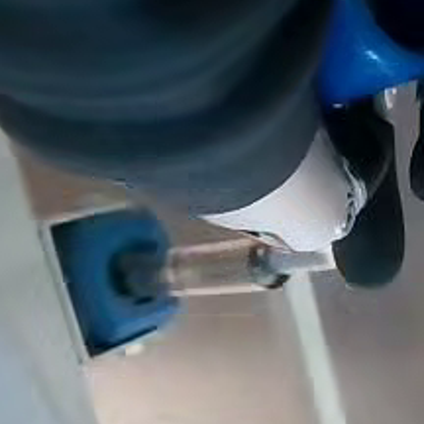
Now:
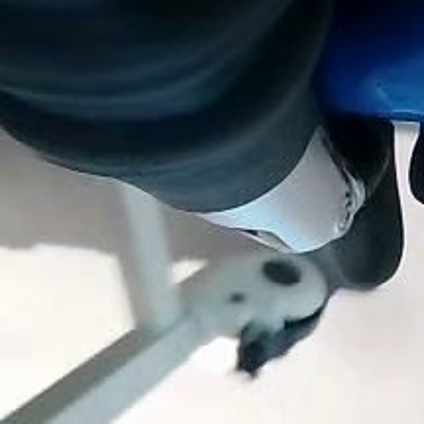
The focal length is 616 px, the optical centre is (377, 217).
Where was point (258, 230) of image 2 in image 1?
on the gripper
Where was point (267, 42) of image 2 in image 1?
on the gripper
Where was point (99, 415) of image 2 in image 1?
out of view
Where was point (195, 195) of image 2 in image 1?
on the gripper
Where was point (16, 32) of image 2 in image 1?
on the gripper
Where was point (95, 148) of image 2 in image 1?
on the gripper
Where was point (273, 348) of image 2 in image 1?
out of view
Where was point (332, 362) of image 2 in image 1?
out of view
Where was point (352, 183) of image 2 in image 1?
on the gripper
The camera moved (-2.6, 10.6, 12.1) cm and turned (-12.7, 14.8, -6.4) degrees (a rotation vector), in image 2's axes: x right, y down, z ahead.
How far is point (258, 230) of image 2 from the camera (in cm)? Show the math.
Same point in image 1: it moves with the camera, so can't triangulate
Depth: about 10.2 cm
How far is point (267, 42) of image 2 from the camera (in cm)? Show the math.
Same point in image 1: it moves with the camera, so can't triangulate
Depth: about 7.0 cm
